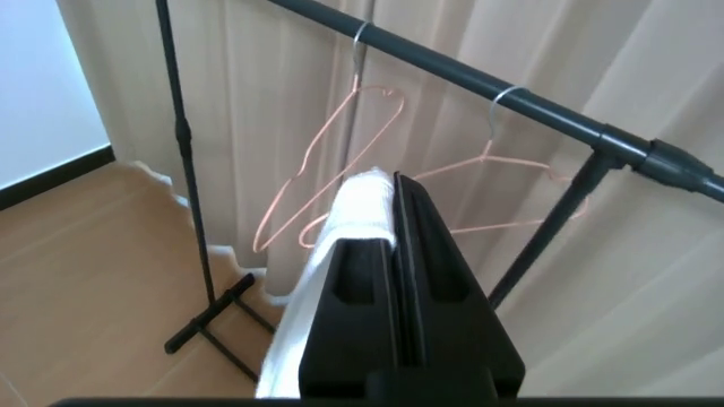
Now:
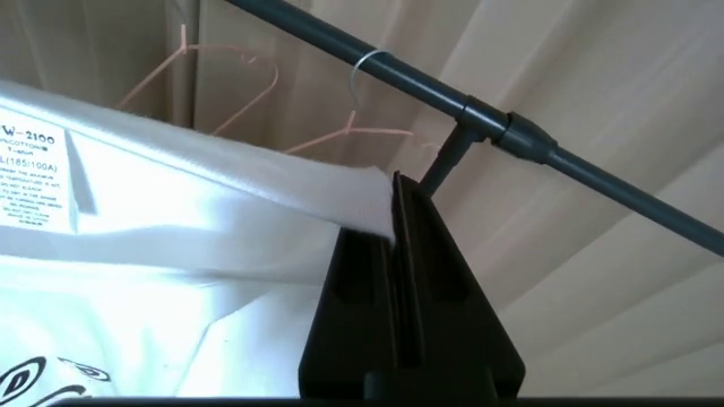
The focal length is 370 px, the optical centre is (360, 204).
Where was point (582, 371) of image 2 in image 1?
out of view
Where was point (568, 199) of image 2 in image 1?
out of view
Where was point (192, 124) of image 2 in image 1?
[348, 148]
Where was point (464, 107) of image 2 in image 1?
[600, 135]
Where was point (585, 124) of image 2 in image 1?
out of view
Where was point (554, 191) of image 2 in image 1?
out of view
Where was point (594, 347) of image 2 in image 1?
out of view
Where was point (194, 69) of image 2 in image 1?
[352, 107]
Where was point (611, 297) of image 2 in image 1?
out of view
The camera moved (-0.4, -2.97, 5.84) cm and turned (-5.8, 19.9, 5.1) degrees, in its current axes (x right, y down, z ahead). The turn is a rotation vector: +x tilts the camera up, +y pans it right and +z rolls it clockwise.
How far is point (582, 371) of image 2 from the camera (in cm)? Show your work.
In image 1: out of view, so can't triangulate
Depth: about 102.5 cm
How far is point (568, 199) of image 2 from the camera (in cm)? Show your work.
In image 1: out of view, so can't triangulate
Depth: about 67.4 cm
